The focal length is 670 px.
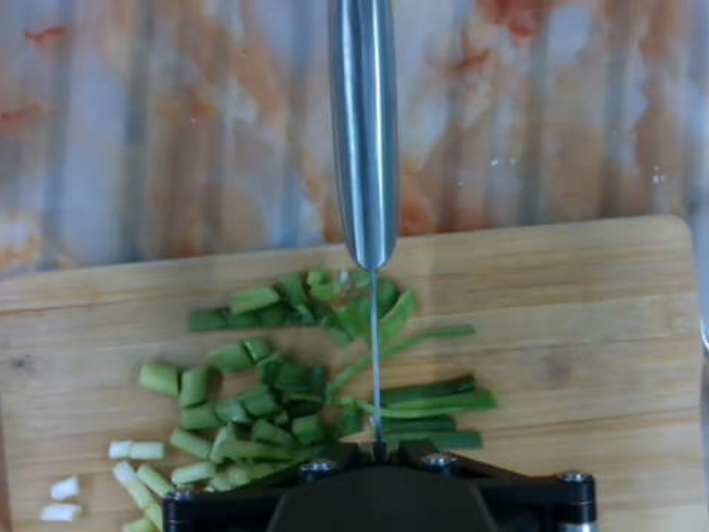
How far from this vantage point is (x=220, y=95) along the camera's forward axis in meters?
0.34

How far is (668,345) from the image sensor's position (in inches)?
12.27

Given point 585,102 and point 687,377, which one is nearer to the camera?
point 687,377

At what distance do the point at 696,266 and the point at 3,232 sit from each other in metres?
0.35

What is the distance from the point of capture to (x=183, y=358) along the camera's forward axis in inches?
12.81

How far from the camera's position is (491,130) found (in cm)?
33.6

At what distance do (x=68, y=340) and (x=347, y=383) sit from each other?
0.446ft

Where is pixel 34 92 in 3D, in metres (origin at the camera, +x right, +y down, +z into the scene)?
(-0.163, -0.088, 0.350)

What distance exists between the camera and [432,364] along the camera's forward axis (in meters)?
0.32

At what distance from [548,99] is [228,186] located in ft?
0.55

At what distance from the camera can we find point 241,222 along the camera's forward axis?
1.125ft

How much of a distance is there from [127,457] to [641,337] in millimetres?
252

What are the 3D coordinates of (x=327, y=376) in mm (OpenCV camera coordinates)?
(-13, 53, 321)

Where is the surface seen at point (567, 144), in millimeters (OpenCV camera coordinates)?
(108, -62, 334)

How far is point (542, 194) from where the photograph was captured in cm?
33.4

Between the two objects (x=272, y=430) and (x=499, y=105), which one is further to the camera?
(x=499, y=105)

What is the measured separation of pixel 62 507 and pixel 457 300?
212 mm

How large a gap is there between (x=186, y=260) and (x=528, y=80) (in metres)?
0.19

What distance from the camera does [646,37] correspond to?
333 millimetres

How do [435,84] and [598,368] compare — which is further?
[435,84]

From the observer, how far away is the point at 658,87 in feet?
1.09
